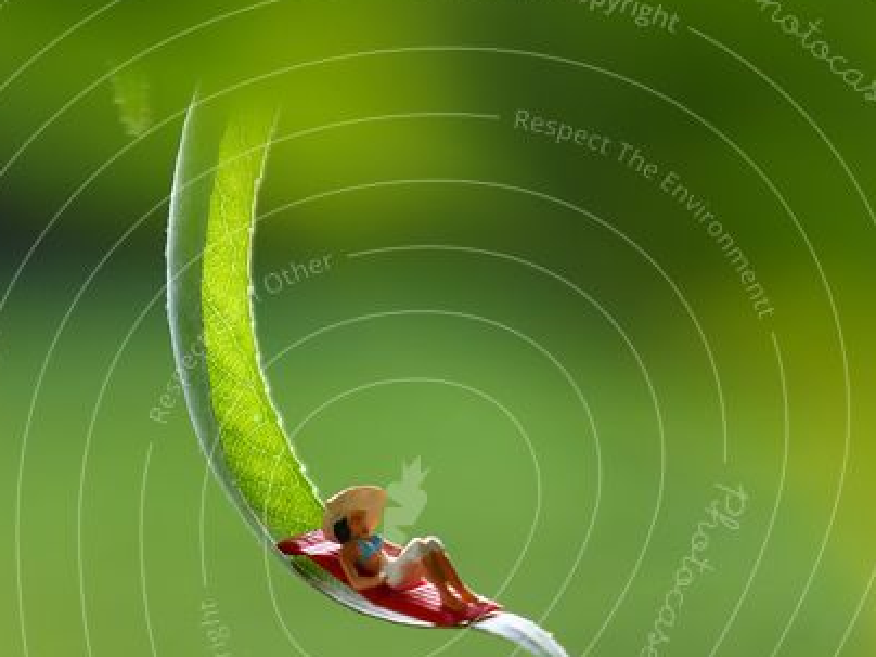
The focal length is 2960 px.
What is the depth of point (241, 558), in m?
0.299
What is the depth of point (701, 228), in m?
0.302
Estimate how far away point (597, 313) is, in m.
0.306
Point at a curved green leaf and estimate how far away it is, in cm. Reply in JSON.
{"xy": [243, 378], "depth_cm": 28.4}
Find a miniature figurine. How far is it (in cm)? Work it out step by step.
Position in the image: (389, 560)
Edges: (324, 506), (484, 608)
Size in the image = √((484 - 324)² + (608 - 506)²) = 190 px
Physical size ≈ 1.8 cm
Distance from the camera = focal length · physical size / size in the image = 2960 · 1.8 / 190 = 28.0 cm
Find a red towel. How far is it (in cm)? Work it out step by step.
Position in the image: (387, 595)
Edges: (278, 540), (478, 621)
Size in the image = √((478 - 278)² + (621 - 540)²) = 216 px
Physical size ≈ 2.0 cm
Distance from the camera = focal length · physical size / size in the image = 2960 · 2.0 / 216 = 27.4 cm
